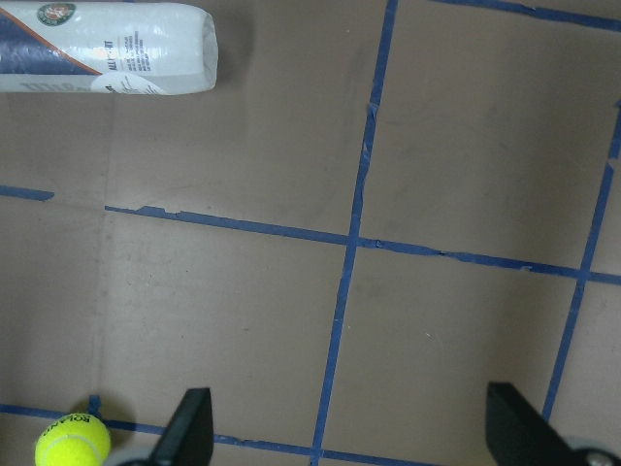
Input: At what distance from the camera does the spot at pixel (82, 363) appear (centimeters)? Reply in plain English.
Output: The spot at pixel (82, 363) sits 47.7 centimeters from the camera.
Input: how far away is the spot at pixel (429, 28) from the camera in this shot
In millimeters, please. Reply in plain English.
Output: Seen from the camera, the spot at pixel (429, 28) lies at a depth of 419 millimeters.
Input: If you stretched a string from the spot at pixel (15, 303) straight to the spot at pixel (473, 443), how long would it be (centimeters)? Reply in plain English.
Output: The spot at pixel (15, 303) and the spot at pixel (473, 443) sit about 51.2 centimeters from each other.
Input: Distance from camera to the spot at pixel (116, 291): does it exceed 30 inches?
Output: No.
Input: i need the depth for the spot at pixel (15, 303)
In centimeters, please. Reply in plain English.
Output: The spot at pixel (15, 303) appears at a camera distance of 46.7 centimeters.
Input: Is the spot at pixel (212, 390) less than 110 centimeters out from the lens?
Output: Yes.
